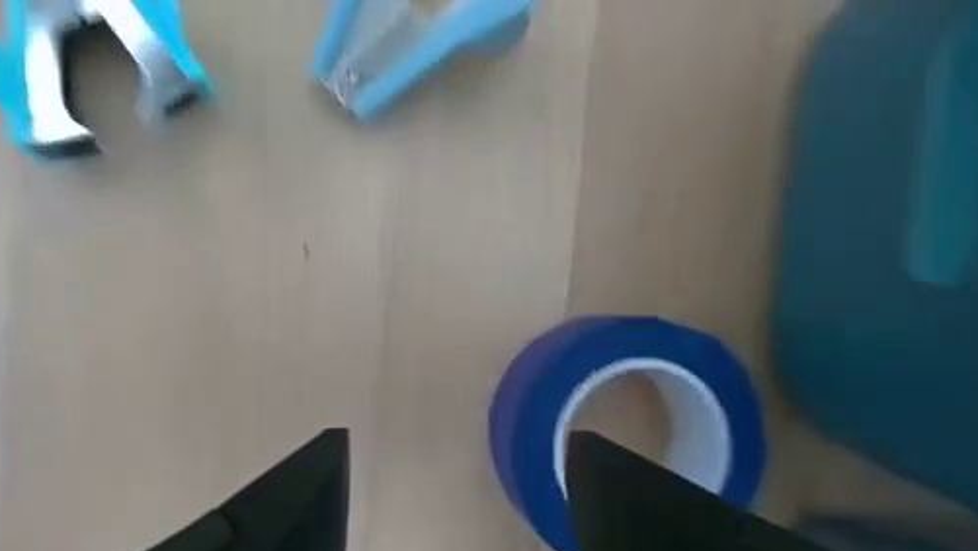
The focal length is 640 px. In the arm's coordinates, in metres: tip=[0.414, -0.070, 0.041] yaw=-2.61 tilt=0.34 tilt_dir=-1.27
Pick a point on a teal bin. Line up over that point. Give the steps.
Teal bin: pixel (916, 235)
Where the gripper would land: (432, 415)
Offset right in the image ≈ 0.084 m
Offset up in the image ≈ 0.040 m
Image right, in the arm's axes = (cos(yaw), sin(yaw)) = (cos(-2.61), sin(-2.61)) = (-0.862, -0.507)
Image up, in the arm's axes = (-sin(yaw), cos(yaw)) = (0.507, -0.862)
Move = offset right * image right + offset up * image up = 0.084 * (-0.862, -0.507) + 0.040 * (0.507, -0.862) = (-0.052, -0.077) m
Target = tip + move = (0.414, -0.070) + (-0.052, -0.077) = (0.362, -0.147) m
Length of the move = sqrt((-0.052)^2 + (-0.077)^2) = 0.093 m
Lined up before moving (within 0.02 m)? 0.093 >= 0.02, so no
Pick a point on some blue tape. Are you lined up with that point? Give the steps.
Blue tape: pixel (526, 430)
Where the gripper would land: (432, 415)
Offset right in the image ≈ 0.017 m
Offset up in the image ≈ 0.000 m
Image right, in the arm's axes = (cos(yaw), sin(yaw)) = (cos(-2.61), sin(-2.61)) = (-0.862, -0.507)
Image up, in the arm's axes = (-sin(yaw), cos(yaw)) = (0.507, -0.862)
Move = offset right * image right + offset up * image up = 0.017 * (-0.862, -0.507) + 0.000 * (0.507, -0.862) = (-0.015, -0.009) m
Target = tip + move = (0.414, -0.070) + (-0.015, -0.009) = (0.399, -0.079) m
Length of the move = sqrt((-0.015)^2 + (-0.009)^2) = 0.017 m
Lined up (within 0.02 m)? 0.017 < 0.02, so yes
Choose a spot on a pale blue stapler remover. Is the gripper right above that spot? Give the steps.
Pale blue stapler remover: pixel (45, 79)
Where the gripper would land: (432, 415)
Offset right in the image ≈ -0.085 m
Offset up in the image ≈ 0.075 m
Image right, in the arm's axes = (cos(yaw), sin(yaw)) = (cos(-2.61), sin(-2.61)) = (-0.862, -0.507)
Image up, in the arm's axes = (-sin(yaw), cos(yaw)) = (0.507, -0.862)
Move = offset right * image right + offset up * image up = -0.085 * (-0.862, -0.507) + 0.075 * (0.507, -0.862) = (0.111, -0.022) m
Target = tip + move = (0.414, -0.070) + (0.111, -0.022) = (0.525, -0.092) m
Length of the move = sqrt(0.111^2 + (-0.022)^2) = 0.113 m
Lined up (within 0.02 m)? 0.113 >= 0.02, so no
